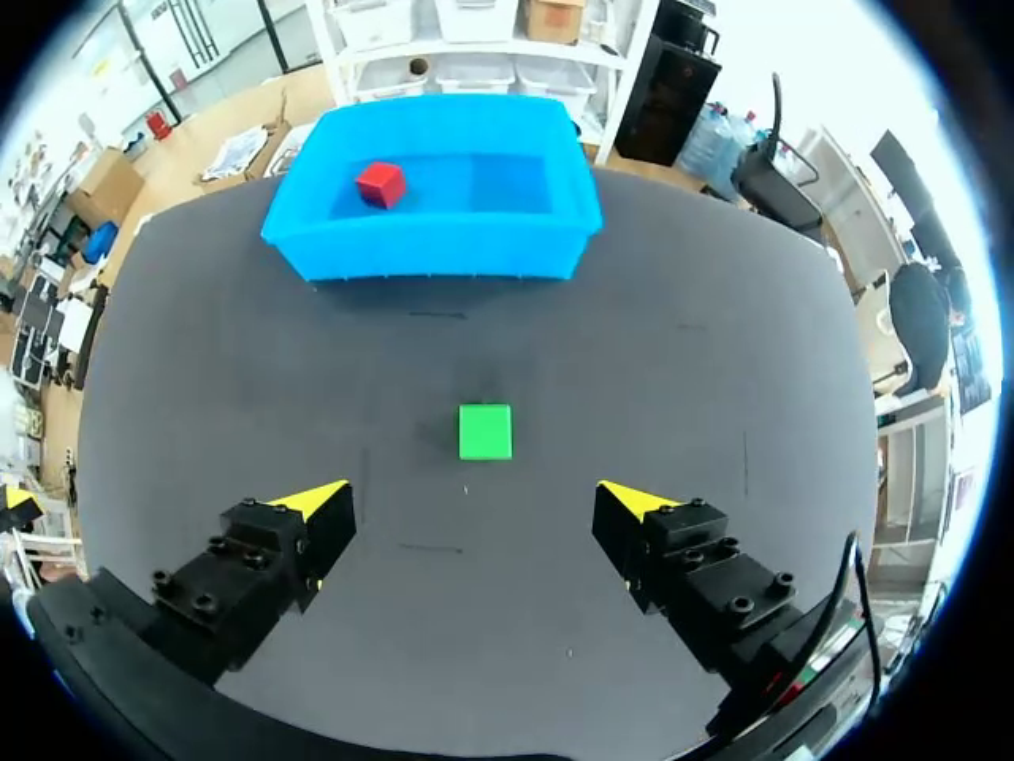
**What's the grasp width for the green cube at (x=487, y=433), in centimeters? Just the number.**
3

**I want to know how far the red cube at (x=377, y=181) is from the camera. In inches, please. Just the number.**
9

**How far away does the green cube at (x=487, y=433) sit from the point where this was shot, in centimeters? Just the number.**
18

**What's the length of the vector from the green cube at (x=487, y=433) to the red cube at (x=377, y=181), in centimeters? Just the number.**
22

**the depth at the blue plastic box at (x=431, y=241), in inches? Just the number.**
8

